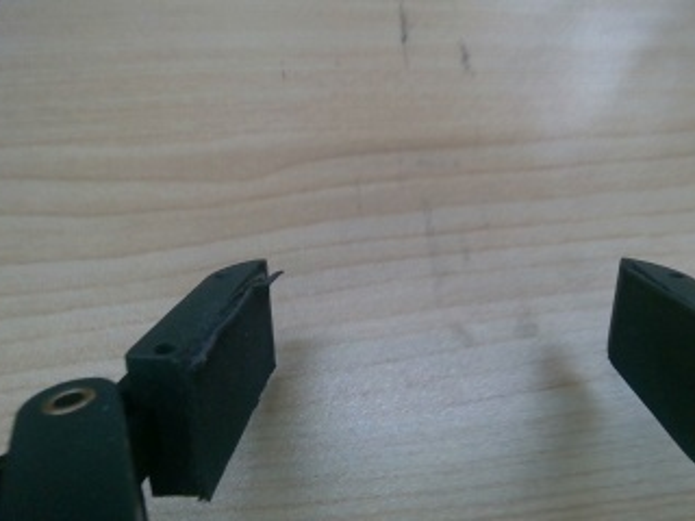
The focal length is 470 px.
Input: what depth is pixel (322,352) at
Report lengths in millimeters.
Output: 120 millimeters
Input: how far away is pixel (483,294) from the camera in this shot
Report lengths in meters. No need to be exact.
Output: 0.12 meters
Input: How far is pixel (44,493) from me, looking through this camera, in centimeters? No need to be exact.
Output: 5 centimeters
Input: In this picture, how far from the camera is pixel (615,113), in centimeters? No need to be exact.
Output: 15 centimeters
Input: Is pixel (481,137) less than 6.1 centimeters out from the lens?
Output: no
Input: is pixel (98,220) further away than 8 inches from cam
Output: no
